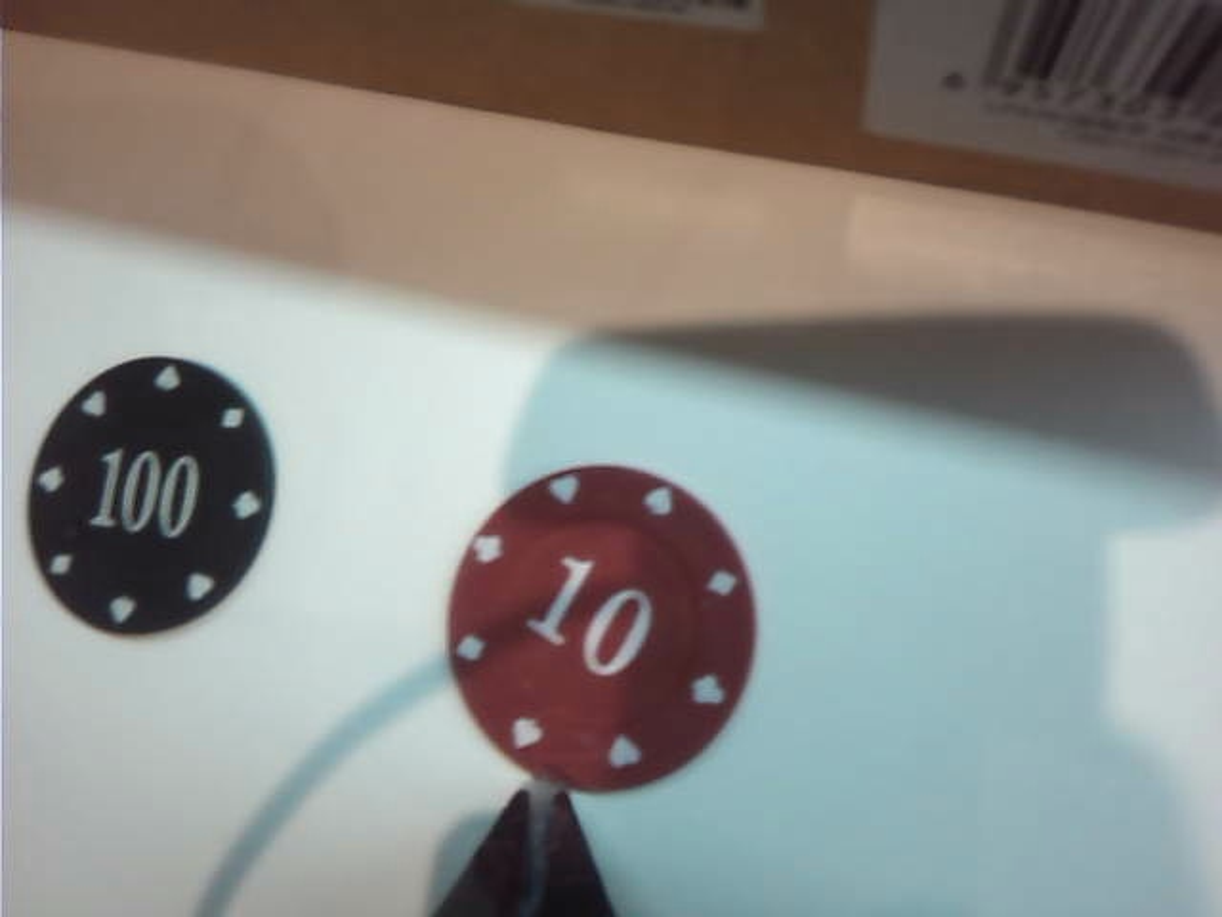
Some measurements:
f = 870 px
- From the camera, which is not to the left of the other, the black chip @ <155, 476> or the red chip @ <604, 610>?
= the red chip
- An instruction says 'move ___ from the red chip @ <604, 610> to reach the black chip @ <155, 476>' in the camera's view. Which word would make it wrong, right or left?
= right
